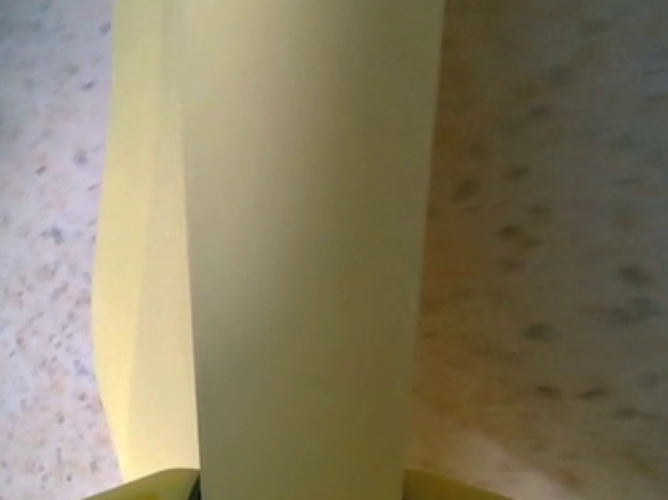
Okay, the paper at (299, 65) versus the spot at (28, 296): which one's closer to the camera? the paper at (299, 65)
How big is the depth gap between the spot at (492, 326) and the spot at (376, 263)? 3.2 cm
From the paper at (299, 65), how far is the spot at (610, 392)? 5.8 cm
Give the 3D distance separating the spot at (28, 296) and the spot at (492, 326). 14.2 cm
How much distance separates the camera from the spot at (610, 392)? 9.1 cm
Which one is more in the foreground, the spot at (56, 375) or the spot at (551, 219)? the spot at (551, 219)
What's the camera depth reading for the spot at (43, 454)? 21.9 cm
